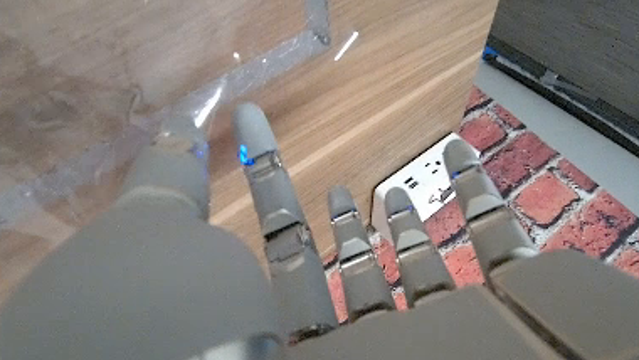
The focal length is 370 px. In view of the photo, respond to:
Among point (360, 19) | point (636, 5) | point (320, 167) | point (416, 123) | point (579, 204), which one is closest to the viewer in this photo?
point (360, 19)

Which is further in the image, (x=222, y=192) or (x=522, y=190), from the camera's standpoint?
(x=522, y=190)

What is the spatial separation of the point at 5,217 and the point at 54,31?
0.098m

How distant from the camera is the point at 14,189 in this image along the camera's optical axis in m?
0.200

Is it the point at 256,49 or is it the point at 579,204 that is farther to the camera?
the point at 579,204

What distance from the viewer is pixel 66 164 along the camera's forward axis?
209 millimetres

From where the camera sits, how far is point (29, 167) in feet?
0.651

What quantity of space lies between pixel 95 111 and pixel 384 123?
0.257 metres

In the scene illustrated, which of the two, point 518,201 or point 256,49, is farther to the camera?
point 518,201

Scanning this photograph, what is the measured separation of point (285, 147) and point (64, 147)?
15.1 centimetres

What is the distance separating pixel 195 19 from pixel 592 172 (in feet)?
5.205

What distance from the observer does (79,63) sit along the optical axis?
18.9 centimetres

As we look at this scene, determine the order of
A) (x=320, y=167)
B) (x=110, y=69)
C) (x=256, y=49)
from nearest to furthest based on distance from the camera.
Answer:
(x=110, y=69)
(x=256, y=49)
(x=320, y=167)

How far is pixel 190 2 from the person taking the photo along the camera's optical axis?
206 millimetres

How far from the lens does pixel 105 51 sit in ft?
0.633

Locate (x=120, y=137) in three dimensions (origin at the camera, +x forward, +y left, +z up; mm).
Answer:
(220, 113, 21)

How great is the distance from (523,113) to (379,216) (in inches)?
54.83

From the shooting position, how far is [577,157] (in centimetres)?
141.7

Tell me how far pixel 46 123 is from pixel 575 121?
1800mm

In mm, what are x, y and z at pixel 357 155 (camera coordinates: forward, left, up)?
(387, -39, 21)

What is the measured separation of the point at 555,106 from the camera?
5.233 feet

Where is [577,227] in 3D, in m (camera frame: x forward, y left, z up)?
(0.500, -0.355, -0.062)

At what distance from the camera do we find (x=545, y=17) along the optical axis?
5.022ft
